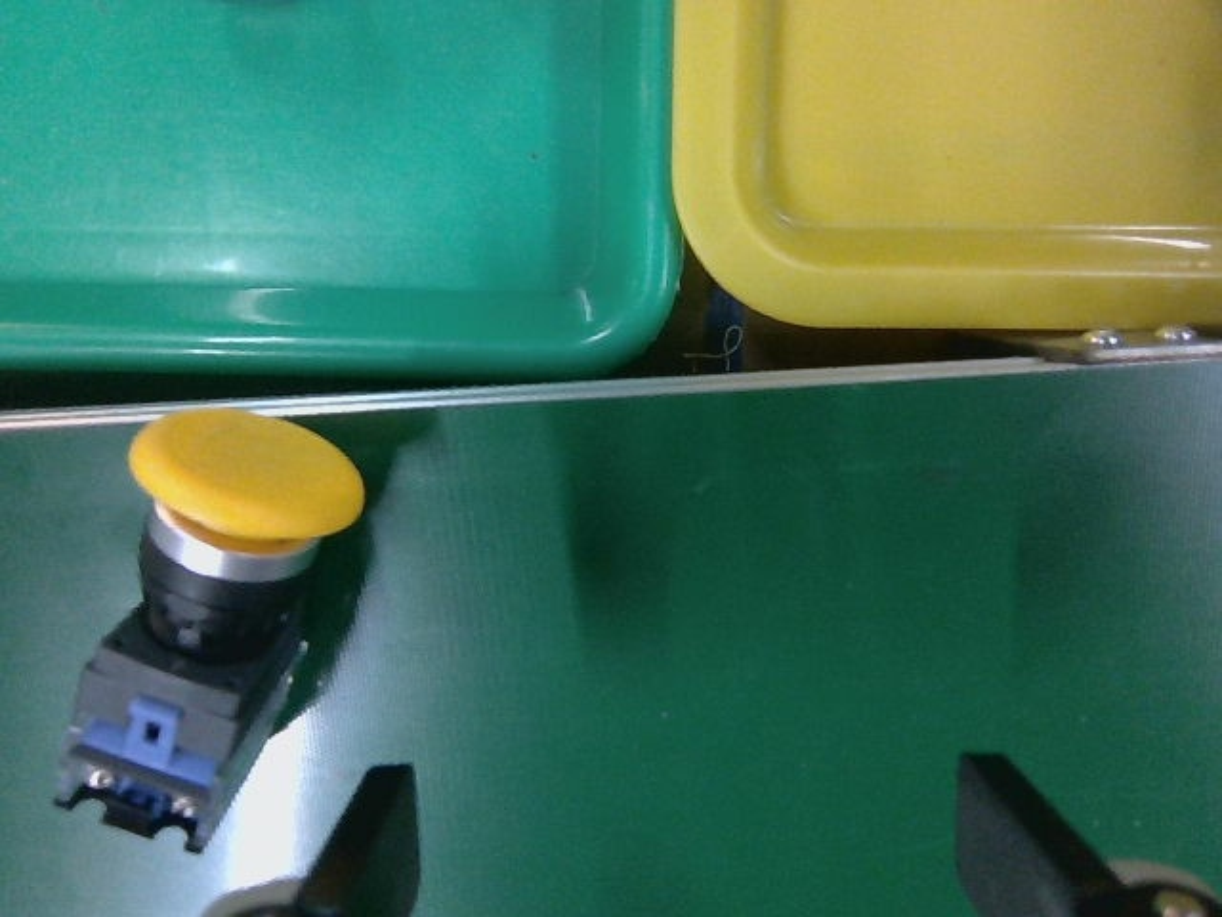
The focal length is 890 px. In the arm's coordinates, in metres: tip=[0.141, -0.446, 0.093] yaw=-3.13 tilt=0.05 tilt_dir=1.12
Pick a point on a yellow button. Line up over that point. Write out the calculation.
Yellow button: at (249, 476)
Spot straight below the gripper: (673, 702)
Gap right in the image: about -0.073 m
Gap up in the image: about 0.057 m
Image right, in the arm's axes = (cos(yaw), sin(yaw)) = (cos(-3.13), sin(-3.13)) = (-1.000, -0.012)
Image up, in the arm's axes = (-sin(yaw), cos(yaw)) = (0.012, -1.000)
Move = gap right * image right + gap up * image up = -0.073 * (-1.000, -0.012) + 0.057 * (0.012, -1.000) = (0.074, -0.056) m
Target = tip + move = (0.141, -0.446) + (0.074, -0.056) = (0.215, -0.502) m
Distance to move = sqrt(0.074^2 + (-0.056)^2) = 0.093 m
Lined up before the move (within 0.02 m)? 0.093 >= 0.02, so no
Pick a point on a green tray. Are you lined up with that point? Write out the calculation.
Green tray: at (287, 186)
Spot straight below the gripper: (673, 702)
Gap right in the image: about -0.098 m
Gap up in the image: about 0.119 m
Image right, in the arm's axes = (cos(yaw), sin(yaw)) = (cos(-3.13), sin(-3.13)) = (-1.000, -0.012)
Image up, in the arm's axes = (-sin(yaw), cos(yaw)) = (0.012, -1.000)
Move = gap right * image right + gap up * image up = -0.098 * (-1.000, -0.012) + 0.119 * (0.012, -1.000) = (0.099, -0.118) m
Target = tip + move = (0.141, -0.446) + (0.099, -0.118) = (0.240, -0.564) m
Distance to move = sqrt(0.099^2 + (-0.118)^2) = 0.154 m
Lined up (within 0.02 m)? 0.154 >= 0.02, so no
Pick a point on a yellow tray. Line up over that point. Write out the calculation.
Yellow tray: at (913, 163)
Spot straight below the gripper: (673, 702)
Gap right in the image: about 0.066 m
Gap up in the image: about 0.120 m
Image right, in the arm's axes = (cos(yaw), sin(yaw)) = (cos(-3.13), sin(-3.13)) = (-1.000, -0.012)
Image up, in the arm's axes = (-sin(yaw), cos(yaw)) = (0.012, -1.000)
Move = gap right * image right + gap up * image up = 0.066 * (-1.000, -0.012) + 0.120 * (0.012, -1.000) = (-0.065, -0.121) m
Target = tip + move = (0.141, -0.446) + (-0.065, -0.121) = (0.076, -0.567) m
Distance to move = sqrt((-0.065)^2 + (-0.121)^2) = 0.137 m
Lined up before the move (within 0.02 m)? 0.137 >= 0.02, so no
